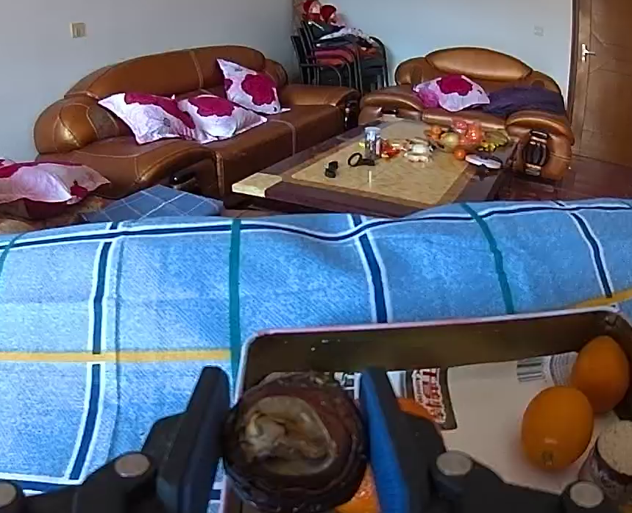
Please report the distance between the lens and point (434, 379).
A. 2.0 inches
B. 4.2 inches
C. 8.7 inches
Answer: C
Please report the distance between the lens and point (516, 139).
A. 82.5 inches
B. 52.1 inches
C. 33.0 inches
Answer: A
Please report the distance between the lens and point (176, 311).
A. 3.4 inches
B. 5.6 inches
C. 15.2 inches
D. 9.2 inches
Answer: D
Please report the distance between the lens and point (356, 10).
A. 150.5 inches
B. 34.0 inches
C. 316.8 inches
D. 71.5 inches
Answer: A
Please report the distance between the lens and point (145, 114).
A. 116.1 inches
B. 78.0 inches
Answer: B
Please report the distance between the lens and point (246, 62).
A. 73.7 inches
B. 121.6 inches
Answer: B
